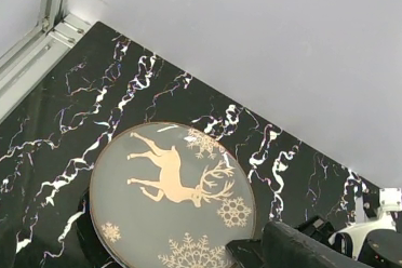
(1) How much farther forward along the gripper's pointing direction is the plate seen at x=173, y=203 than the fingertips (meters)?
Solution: 0.238 meters
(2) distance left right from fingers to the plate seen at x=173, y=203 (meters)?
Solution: right: 0.033 meters
